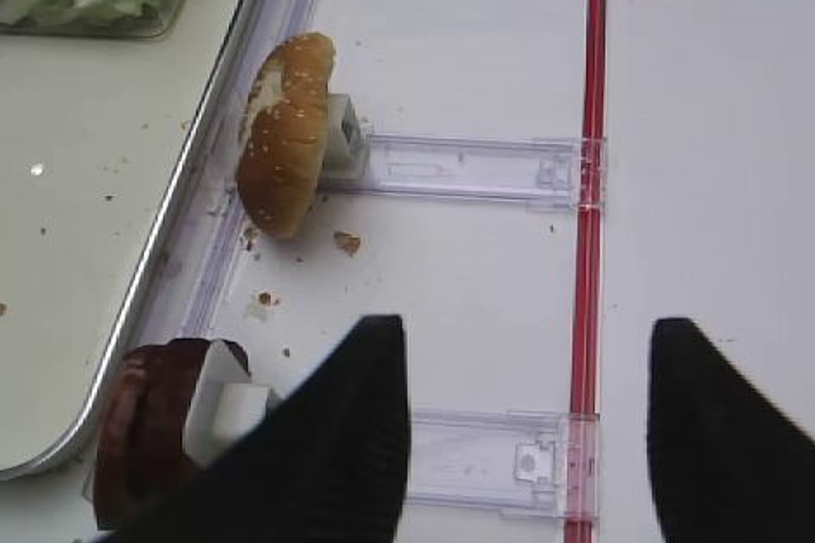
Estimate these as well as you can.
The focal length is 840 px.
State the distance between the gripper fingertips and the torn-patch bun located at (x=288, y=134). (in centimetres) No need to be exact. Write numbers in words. twenty-four centimetres
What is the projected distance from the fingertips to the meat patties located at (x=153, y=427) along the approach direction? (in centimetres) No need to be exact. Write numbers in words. thirteen centimetres
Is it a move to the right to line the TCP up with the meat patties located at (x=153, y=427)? no
